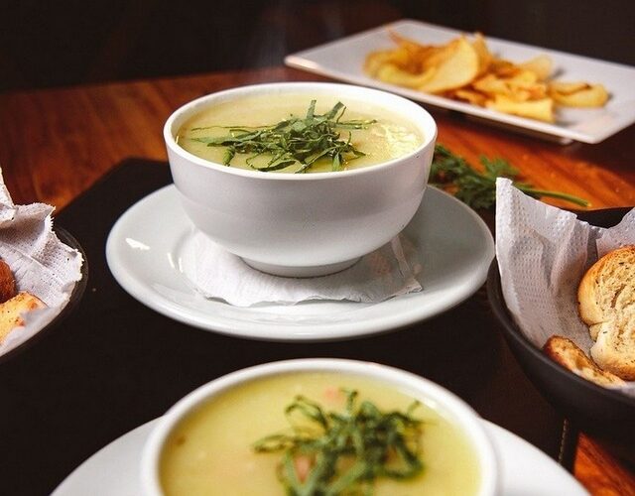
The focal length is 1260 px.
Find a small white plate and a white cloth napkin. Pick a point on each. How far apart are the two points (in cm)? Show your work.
Small white plate: at (315, 319), depth ≈ 56.5 cm
White cloth napkin: at (281, 290), depth ≈ 59.3 cm
Difference in the image plane ≈ 2.0 cm
Depth difference = 59.3 − 56.5 = 2.8 cm
Distance = √(difference in the image plane² + depth difference²) = √(2.0² + 2.8²) = 3.4 cm
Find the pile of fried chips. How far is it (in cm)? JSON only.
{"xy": [479, 77], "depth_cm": 88.8}
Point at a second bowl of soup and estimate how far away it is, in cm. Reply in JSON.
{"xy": [301, 172], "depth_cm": 57.7}
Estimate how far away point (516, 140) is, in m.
0.835
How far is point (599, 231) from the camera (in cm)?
58.5
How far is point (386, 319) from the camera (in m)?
0.555
